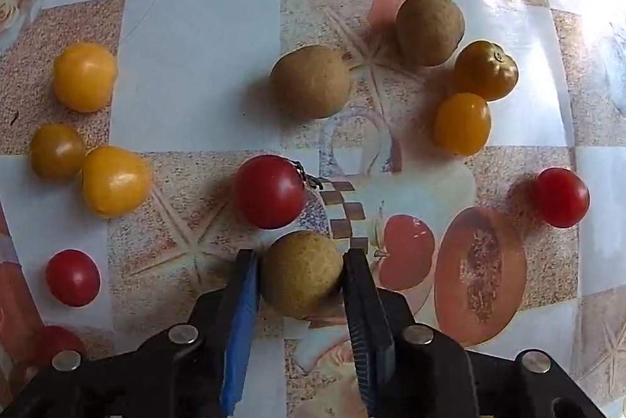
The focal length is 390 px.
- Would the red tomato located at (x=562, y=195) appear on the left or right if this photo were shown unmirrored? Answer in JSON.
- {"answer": "right"}
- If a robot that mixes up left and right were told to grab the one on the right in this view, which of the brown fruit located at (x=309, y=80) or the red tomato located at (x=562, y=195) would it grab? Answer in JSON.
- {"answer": "the brown fruit"}
